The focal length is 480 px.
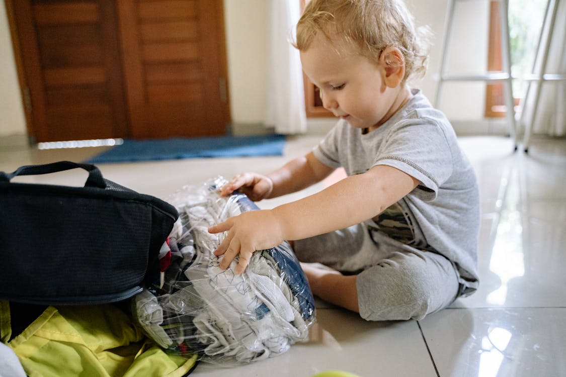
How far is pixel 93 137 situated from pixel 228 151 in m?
0.98

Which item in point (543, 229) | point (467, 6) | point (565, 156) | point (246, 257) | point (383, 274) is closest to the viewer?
point (246, 257)

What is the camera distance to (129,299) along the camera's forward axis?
67 cm

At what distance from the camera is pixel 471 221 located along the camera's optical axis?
82 centimetres

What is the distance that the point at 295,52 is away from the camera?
238cm

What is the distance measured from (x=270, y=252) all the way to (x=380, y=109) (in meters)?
0.31

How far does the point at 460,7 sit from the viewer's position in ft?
7.72

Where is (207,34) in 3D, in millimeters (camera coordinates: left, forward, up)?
(407, 2590, 823)

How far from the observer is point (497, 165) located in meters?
1.77

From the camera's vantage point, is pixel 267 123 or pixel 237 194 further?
pixel 267 123

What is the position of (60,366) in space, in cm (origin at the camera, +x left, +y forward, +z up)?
(27, 58, -21)

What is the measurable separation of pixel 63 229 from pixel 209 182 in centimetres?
40

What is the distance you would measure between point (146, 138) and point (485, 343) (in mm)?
2321

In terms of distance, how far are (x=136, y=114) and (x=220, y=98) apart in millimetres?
474

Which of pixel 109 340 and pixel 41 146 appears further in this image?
pixel 41 146

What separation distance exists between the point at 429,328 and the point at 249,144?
1733 millimetres

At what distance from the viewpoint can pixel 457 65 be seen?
2430 mm

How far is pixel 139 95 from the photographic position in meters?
2.66

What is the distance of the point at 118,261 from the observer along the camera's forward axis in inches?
22.2

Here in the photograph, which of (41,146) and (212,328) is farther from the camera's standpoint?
(41,146)

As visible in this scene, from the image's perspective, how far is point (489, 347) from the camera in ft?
2.21

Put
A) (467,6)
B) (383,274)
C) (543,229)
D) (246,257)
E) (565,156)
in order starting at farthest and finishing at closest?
(467,6), (565,156), (543,229), (383,274), (246,257)

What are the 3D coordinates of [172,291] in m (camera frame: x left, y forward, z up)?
(0.14, 0.63, -0.13)
